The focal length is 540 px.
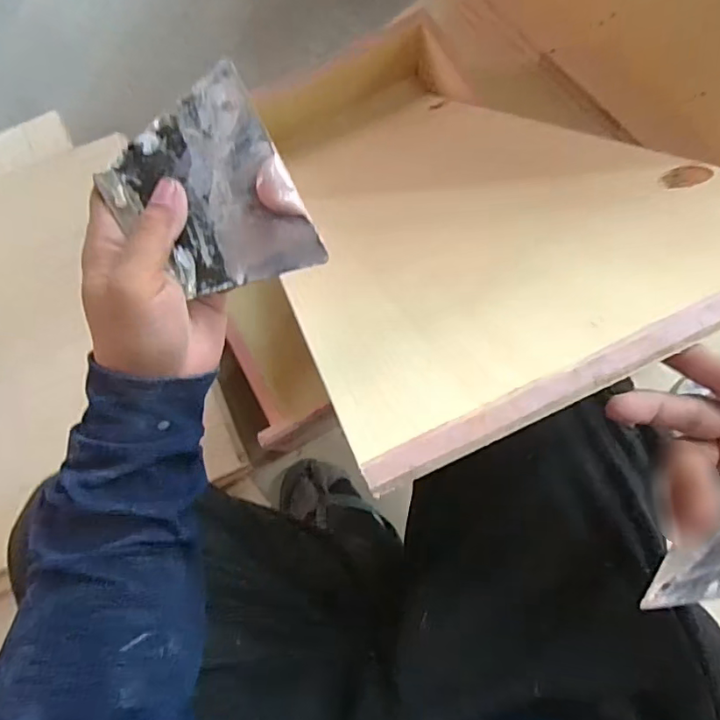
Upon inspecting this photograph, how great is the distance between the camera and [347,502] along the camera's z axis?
0.41 m

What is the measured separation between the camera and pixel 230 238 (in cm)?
30.0

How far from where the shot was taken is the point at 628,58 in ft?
2.62

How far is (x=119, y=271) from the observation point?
11.39 inches

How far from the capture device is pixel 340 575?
15.29 inches

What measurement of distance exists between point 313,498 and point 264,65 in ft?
2.50

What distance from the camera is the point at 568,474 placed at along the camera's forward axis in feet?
1.35

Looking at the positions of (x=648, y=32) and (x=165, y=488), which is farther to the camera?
(x=648, y=32)

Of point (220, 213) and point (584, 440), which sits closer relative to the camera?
point (220, 213)

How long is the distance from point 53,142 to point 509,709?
881 millimetres

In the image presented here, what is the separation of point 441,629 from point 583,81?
82.8 centimetres

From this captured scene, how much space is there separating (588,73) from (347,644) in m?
0.87

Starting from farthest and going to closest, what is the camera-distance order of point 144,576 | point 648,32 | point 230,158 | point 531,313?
point 648,32
point 531,313
point 144,576
point 230,158

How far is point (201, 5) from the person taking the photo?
924 mm

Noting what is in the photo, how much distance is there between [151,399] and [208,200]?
12.6 centimetres

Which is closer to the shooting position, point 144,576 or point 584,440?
point 144,576

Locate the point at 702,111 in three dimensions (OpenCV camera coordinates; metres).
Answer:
(0.499, -0.362, 0.784)

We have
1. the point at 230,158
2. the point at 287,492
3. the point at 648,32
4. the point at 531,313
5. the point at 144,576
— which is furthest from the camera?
the point at 648,32

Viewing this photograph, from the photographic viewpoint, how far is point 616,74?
2.686ft

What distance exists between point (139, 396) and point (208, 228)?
109 mm

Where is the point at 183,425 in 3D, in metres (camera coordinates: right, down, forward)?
(-0.114, 0.042, 0.348)

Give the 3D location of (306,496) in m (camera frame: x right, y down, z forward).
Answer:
(-0.040, 0.101, 0.398)

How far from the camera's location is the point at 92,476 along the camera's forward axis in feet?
0.99
